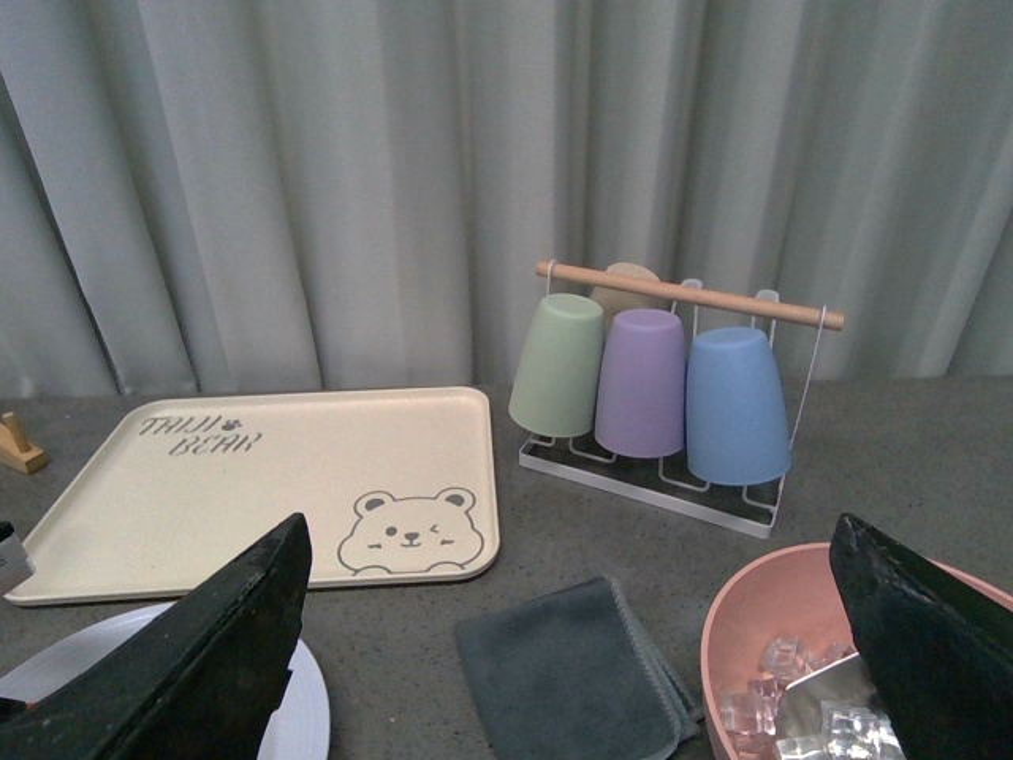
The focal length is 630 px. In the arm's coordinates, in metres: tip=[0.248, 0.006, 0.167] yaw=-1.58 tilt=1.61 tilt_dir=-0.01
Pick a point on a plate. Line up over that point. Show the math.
Plate: at (303, 714)
Going straight down, the gripper lands: below the image
Gap right in the image: about -0.135 m
Gap up in the image: about 0.156 m
Image right, in the arm's axes = (cos(yaw), sin(yaw)) = (cos(-1.58), sin(-1.58)) = (-0.009, -1.000)
Image up, in the arm's axes = (-sin(yaw), cos(yaw)) = (1.000, -0.009)
Move = gap right * image right + gap up * image up = -0.135 * (-0.009, -1.000) + 0.156 * (1.000, -0.009) = (0.157, 0.134) m
Goal = tip + move = (0.248, 0.006) + (0.157, 0.134) = (0.405, 0.140) m
Length of the move = sqrt(0.157^2 + 0.134^2) = 0.206 m
Lined up before the move (within 0.02 m)? 0.206 >= 0.02, so no
